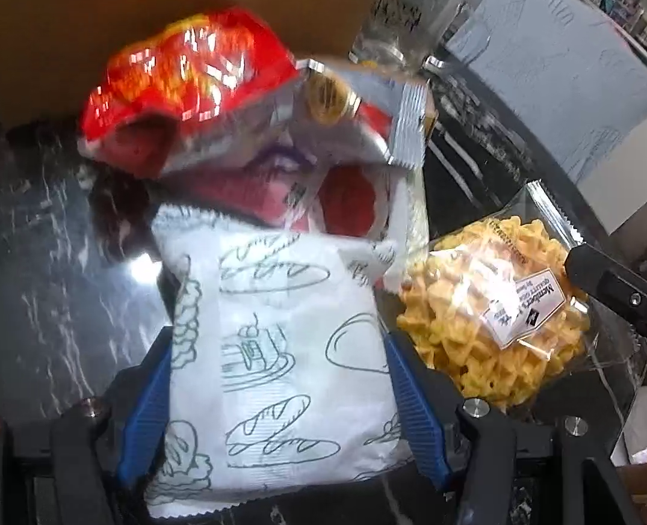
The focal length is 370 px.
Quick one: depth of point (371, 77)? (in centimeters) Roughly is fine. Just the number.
14
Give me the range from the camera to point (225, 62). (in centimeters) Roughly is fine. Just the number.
13
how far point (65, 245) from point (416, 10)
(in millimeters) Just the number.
284
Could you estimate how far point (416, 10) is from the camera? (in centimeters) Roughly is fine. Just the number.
23
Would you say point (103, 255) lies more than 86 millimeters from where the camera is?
Yes
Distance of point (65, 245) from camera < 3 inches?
No
